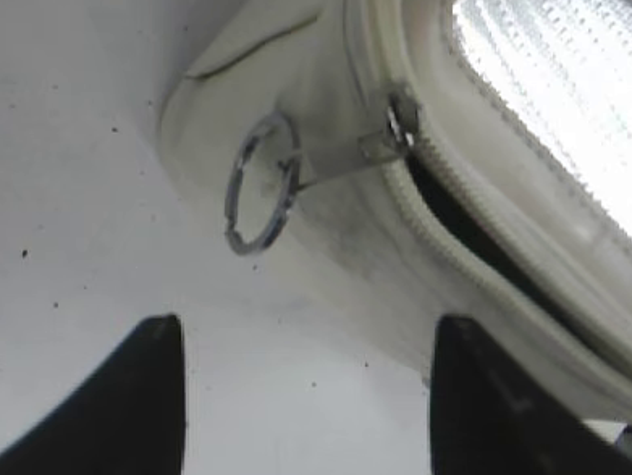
Q1. If I'm looking through this camera, how far away is point 186,84 (centimetres)?
A1. 25.7 centimetres.

Q2. I want to know how far point 553,49 is from the camera. (in centimetres)
A2. 15.4 centimetres.

Q3. How far from the camera would you say point 25,461 is (centimetres)?
A3. 8.1 centimetres.

Q4. Is point 2,409 farther from the camera than point 548,407? Reply YES or NO.
A4. YES.

